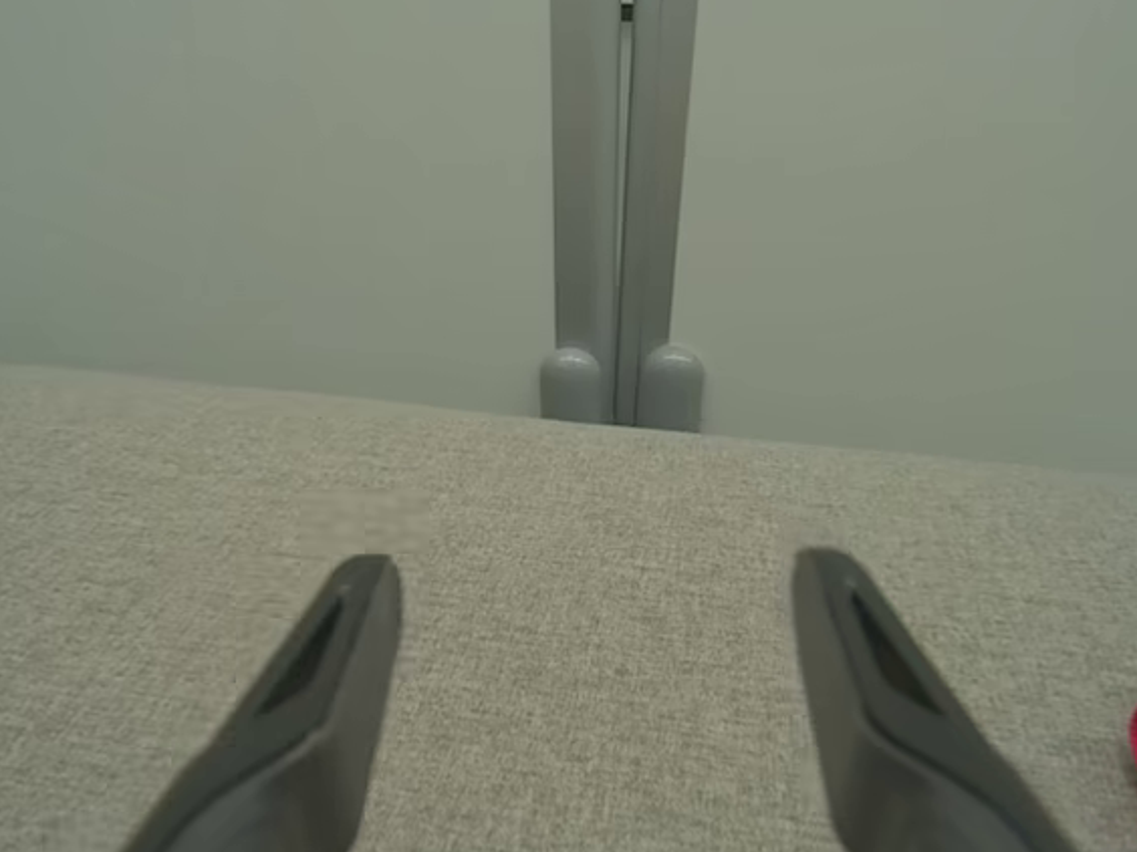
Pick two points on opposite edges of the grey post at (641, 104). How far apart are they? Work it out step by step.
True size ≈ 7.0 cm
Endpoints: (552, 104), (691, 105)
Size in the image = √((691 − 552)² + (105 − 104)²) = 139 px
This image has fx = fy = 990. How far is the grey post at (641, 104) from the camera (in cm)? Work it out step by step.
Depth = focal length × true size ÷ size in the image = 990 × 7.0 ÷ 139 = 49.9 cm
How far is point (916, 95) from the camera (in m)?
0.476
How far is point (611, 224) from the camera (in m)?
0.536
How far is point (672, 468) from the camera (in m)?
0.289
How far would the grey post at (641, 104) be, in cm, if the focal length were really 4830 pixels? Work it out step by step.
Depth = focal length × true size ÷ size in the image = 4830 × 7.0 ÷ 139 = 243.2 cm
